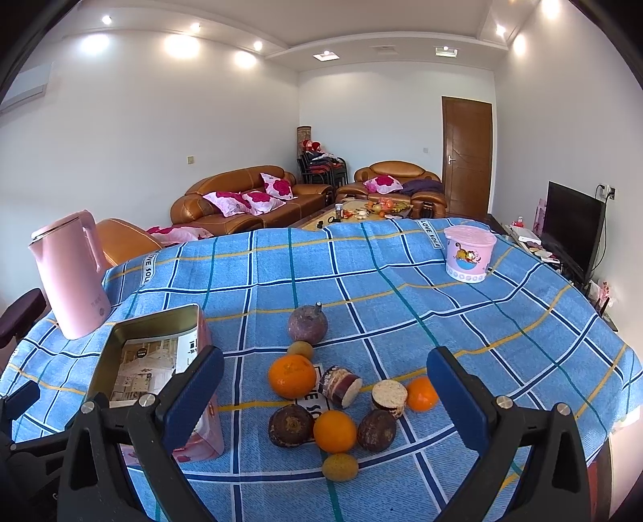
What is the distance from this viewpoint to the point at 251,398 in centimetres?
22.2

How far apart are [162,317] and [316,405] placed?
0.790ft

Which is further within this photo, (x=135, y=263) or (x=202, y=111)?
(x=202, y=111)

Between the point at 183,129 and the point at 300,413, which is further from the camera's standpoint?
the point at 183,129

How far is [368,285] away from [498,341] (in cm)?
22.7

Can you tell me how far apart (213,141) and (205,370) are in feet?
10.518

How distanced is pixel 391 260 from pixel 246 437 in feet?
1.293

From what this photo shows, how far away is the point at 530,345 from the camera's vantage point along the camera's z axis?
0.243m

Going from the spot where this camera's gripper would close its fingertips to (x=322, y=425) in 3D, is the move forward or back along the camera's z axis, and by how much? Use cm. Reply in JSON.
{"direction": "forward", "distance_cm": 4.5}

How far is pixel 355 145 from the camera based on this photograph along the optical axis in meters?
3.838

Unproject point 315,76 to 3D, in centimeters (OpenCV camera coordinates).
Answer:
(-16.4, -371.6, 347.9)

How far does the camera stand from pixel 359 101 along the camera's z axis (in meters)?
3.465

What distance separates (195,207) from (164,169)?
0.611 meters

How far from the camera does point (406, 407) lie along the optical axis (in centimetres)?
20.7

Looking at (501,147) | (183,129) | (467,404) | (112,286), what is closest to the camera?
(467,404)

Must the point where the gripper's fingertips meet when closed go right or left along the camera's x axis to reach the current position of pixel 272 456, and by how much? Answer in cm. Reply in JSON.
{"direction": "left", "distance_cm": 4.5}

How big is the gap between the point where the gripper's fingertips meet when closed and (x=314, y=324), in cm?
15.1

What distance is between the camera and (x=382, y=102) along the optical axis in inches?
131.68

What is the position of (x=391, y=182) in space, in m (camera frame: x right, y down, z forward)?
(0.943, -1.328, 3.204)

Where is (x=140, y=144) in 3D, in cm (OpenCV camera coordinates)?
(-179.6, -129.1, 165.2)

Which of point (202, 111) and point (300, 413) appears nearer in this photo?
point (300, 413)

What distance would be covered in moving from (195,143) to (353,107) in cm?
276.6

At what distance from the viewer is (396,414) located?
7.33 inches

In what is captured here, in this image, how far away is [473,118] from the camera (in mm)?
2867

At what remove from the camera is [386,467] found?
154mm

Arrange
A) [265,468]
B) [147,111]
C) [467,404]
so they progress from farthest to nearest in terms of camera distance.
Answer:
[147,111] → [265,468] → [467,404]

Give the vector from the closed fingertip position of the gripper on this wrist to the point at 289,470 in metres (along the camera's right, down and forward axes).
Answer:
(-0.030, 0.124, 0.026)
